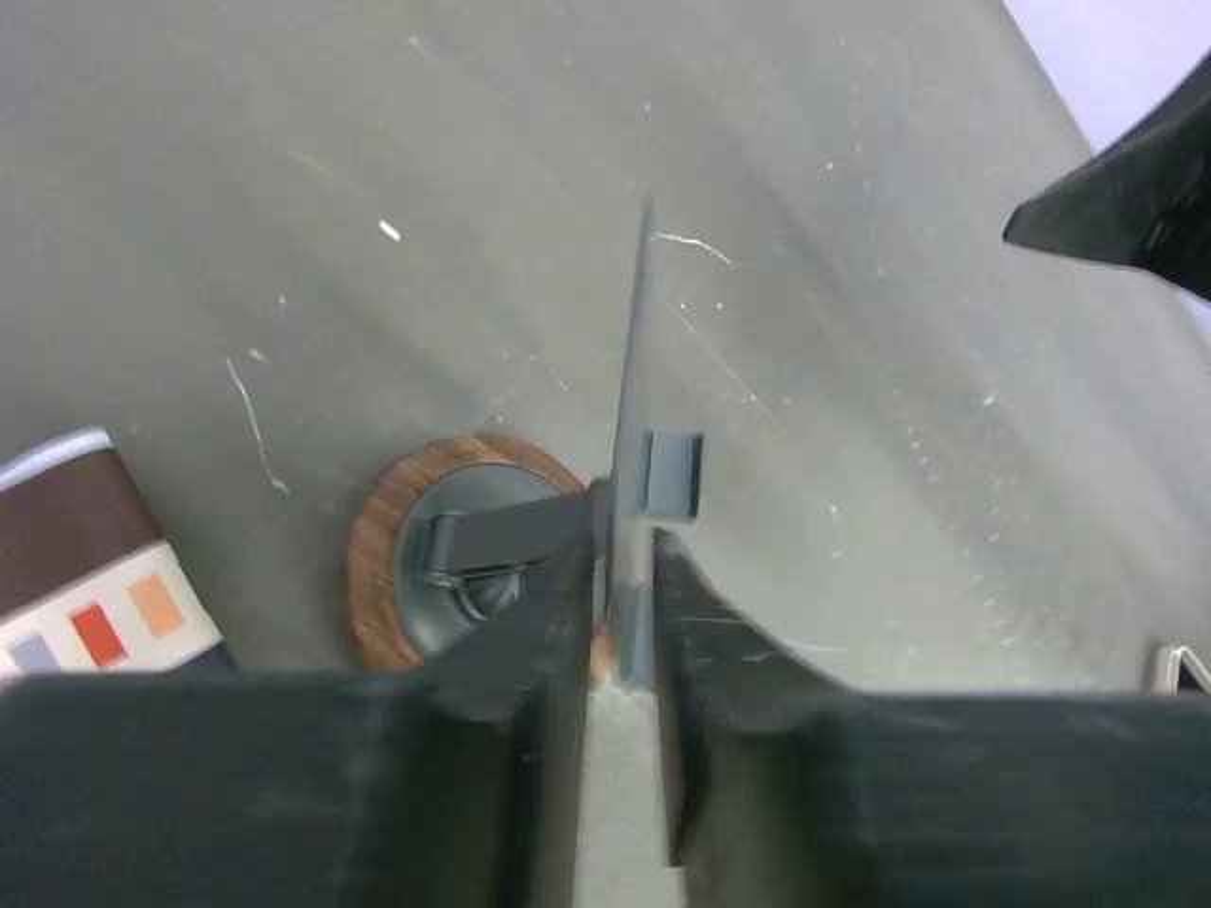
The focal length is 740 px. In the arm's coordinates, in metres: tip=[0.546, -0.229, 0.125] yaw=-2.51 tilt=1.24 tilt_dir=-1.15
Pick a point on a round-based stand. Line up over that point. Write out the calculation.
Round-based stand: pixel (405, 619)
Going straight down, the gripper lands at: (477, 594)
Offset right in the image ≈ -0.019 m
Offset up in the image ≈ -0.007 m
Image right, in the arm's axes = (cos(yaw), sin(yaw)) = (cos(-2.51), sin(-2.51)) = (-0.807, -0.590)
Image up, in the arm's axes = (-sin(yaw), cos(yaw)) = (0.590, -0.807)
Move = offset right * image right + offset up * image up = -0.019 * (-0.807, -0.590) + (-0.007) * (0.590, -0.807) = (0.011, 0.017) m
Target = tip + move = (0.546, -0.229) + (0.011, 0.017) = (0.557, -0.212) m
Length of the move = sqrt(0.011^2 + 0.017^2) = 0.02025 m
Lined up before moving (within 0.02 m)? 0.02025 >= 0.02, so no
